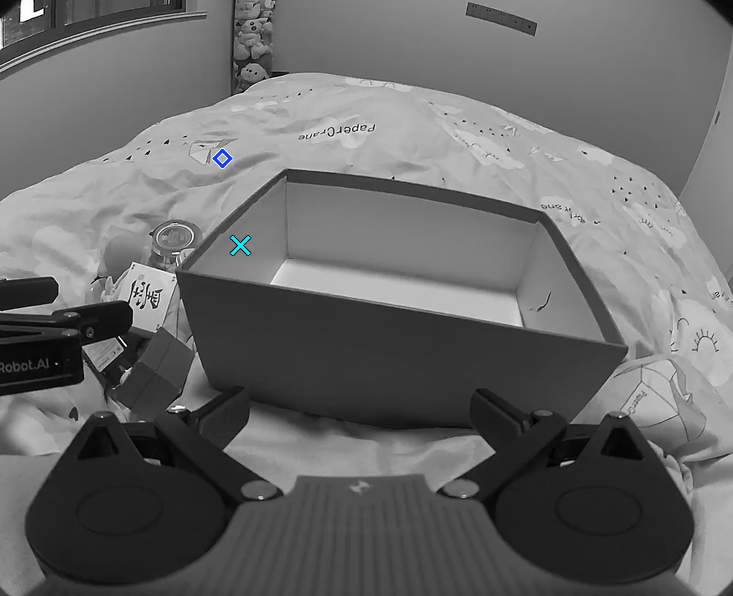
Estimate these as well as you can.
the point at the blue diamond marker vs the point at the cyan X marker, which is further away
point at the blue diamond marker
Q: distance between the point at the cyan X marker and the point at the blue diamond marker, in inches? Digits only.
14.1
